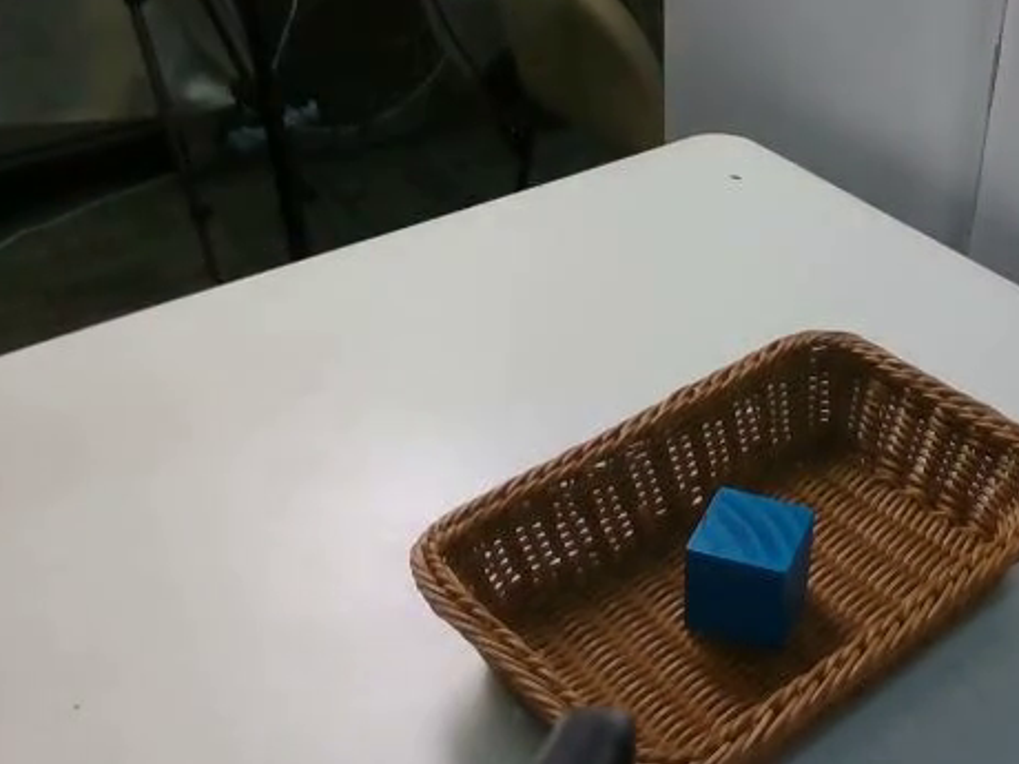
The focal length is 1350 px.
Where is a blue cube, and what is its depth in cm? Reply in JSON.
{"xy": [749, 548], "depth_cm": 62.7}
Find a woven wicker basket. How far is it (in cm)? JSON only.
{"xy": [559, 572], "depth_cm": 68.1}
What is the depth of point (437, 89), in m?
2.925
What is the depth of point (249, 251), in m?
2.519
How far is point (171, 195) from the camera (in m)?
2.685
